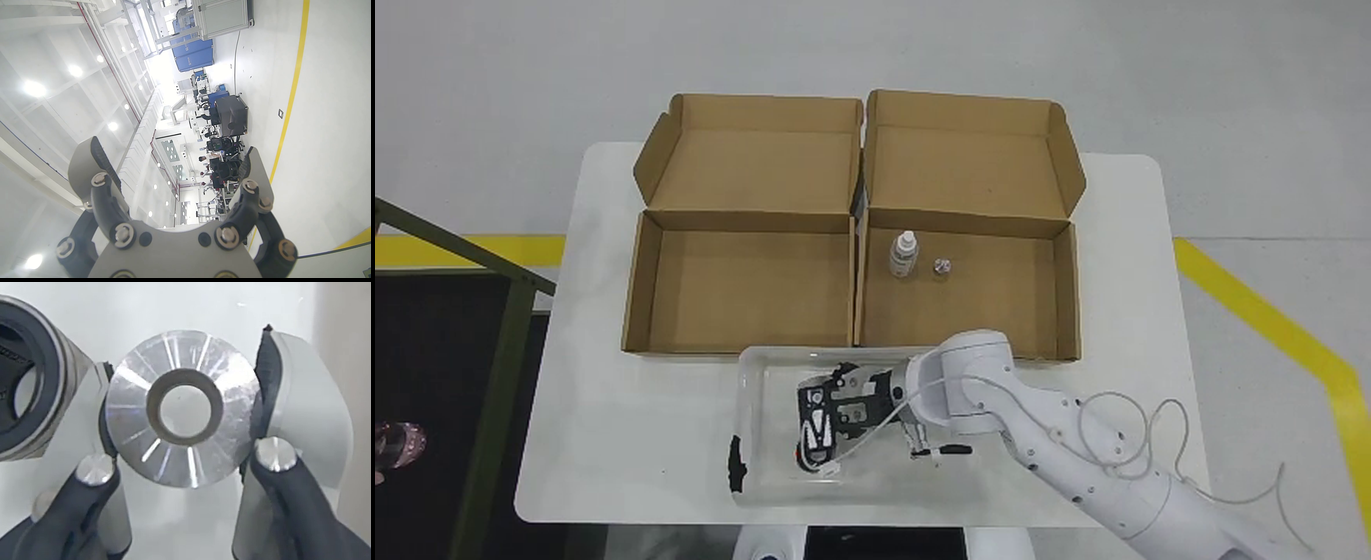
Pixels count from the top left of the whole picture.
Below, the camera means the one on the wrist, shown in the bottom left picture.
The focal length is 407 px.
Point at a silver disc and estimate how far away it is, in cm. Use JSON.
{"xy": [182, 421], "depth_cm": 11.0}
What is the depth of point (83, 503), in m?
0.08
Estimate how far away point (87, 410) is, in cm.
10.6
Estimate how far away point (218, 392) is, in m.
0.11
